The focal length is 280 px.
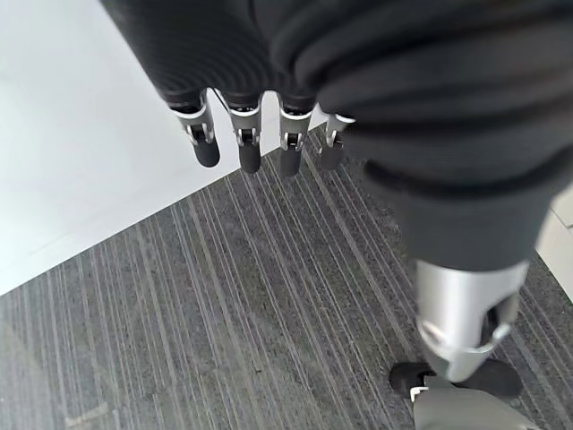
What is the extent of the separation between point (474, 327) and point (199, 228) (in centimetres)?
65.0

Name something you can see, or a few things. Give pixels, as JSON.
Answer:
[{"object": "floor", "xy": [224, 295]}]

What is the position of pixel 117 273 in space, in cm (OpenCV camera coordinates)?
(-43.7, 10.6, 70.0)

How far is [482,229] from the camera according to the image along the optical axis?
2.41 inches

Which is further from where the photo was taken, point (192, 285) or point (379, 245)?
point (192, 285)

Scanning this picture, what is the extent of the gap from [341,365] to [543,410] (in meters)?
0.31

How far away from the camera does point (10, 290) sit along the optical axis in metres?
0.79

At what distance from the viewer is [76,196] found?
576 millimetres

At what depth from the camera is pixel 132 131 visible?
1.605 feet

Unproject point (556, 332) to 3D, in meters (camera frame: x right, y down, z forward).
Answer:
(0.413, 0.160, 0.438)

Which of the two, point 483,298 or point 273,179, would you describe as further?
point 273,179

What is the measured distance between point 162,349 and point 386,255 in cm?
52.1

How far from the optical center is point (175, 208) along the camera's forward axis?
702mm

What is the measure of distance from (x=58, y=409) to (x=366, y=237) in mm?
815

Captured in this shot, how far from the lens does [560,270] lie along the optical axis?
1.423ft

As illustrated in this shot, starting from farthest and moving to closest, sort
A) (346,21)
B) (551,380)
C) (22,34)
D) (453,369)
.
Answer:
(551,380) > (22,34) > (453,369) > (346,21)

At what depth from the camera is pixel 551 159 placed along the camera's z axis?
5.3 centimetres

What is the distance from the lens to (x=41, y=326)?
72.7cm
